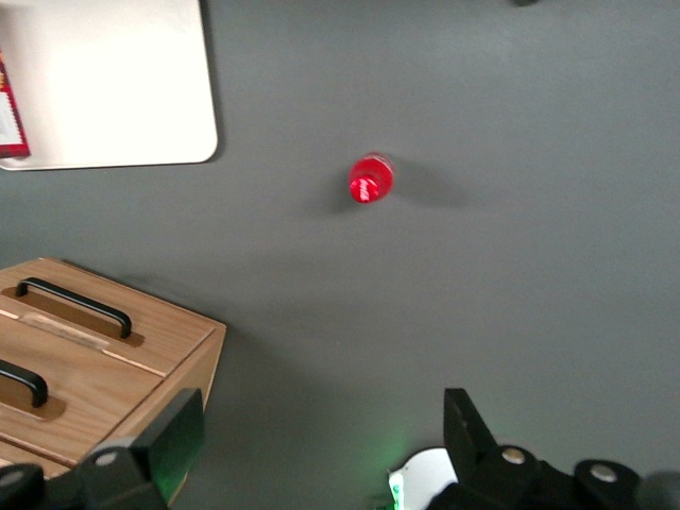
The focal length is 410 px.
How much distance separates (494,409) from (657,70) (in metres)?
0.54

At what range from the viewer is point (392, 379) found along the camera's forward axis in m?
0.69

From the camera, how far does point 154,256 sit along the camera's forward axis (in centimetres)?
67.1

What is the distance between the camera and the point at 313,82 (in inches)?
21.98

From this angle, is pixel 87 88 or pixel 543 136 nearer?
pixel 543 136

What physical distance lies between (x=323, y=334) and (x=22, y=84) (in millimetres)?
594

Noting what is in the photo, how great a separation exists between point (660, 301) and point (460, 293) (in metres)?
0.29

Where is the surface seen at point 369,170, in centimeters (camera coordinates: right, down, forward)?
(2.6, -9.0, 43.7)

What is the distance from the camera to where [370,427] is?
723 millimetres

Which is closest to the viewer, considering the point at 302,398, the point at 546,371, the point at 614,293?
the point at 614,293

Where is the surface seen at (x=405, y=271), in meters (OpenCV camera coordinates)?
(0.092, 0.025, 0.626)

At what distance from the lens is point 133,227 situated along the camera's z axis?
0.66 meters

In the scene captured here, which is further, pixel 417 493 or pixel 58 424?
pixel 417 493

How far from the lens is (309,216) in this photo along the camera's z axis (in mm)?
618

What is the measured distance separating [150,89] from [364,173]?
1.239 ft

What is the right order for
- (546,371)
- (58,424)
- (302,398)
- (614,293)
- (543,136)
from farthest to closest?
(302,398)
(546,371)
(614,293)
(543,136)
(58,424)

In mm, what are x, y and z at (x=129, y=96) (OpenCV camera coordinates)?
(-316, -233, 594)

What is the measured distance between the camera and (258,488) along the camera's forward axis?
800 mm

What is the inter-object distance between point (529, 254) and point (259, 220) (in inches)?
15.94

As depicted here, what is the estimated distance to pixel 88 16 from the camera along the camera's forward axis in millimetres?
567

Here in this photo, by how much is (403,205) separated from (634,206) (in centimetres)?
31.6

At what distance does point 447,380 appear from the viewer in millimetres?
676

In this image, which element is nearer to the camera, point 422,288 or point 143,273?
point 422,288
